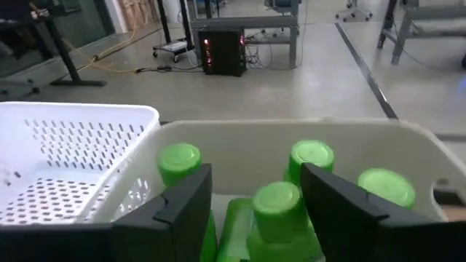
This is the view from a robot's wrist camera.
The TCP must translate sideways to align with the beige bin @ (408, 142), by 0.11 metres to the right.
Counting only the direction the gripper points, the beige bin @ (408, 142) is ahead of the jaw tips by 0.05 metres.
